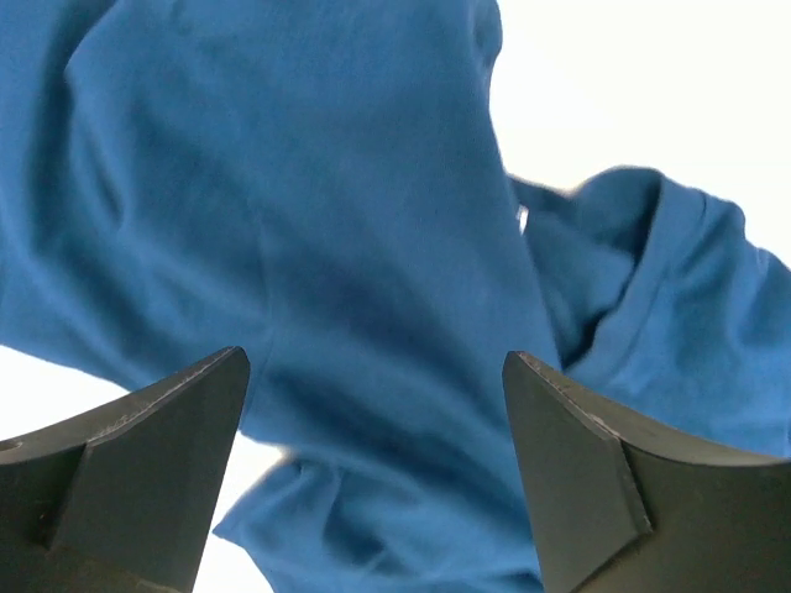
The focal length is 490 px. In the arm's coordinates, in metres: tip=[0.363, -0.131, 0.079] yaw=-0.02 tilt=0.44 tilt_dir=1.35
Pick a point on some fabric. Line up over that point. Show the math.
Fabric: pixel (270, 178)
Going straight down, the gripper lands at: (364, 283)
Offset right in the image ≈ -0.035 m
Offset up in the image ≈ 0.043 m
Image right, in the arm's axes = (cos(yaw), sin(yaw)) = (cos(-0.02), sin(-0.02)) = (1.000, -0.020)
Image up, in the arm's axes = (-sin(yaw), cos(yaw)) = (0.020, 1.000)
Move = offset right × image right + offset up × image up = -0.035 × (1.000, -0.020) + 0.043 × (0.020, 1.000) = (-0.034, 0.044) m
Goal = tip + move = (0.363, -0.131) + (-0.034, 0.044) = (0.329, -0.087) m
Length of the move = √((-0.034)² + 0.044²) = 0.056 m
Lined up before the move (within 0.02 m)? 0.056 ≥ 0.02, so no
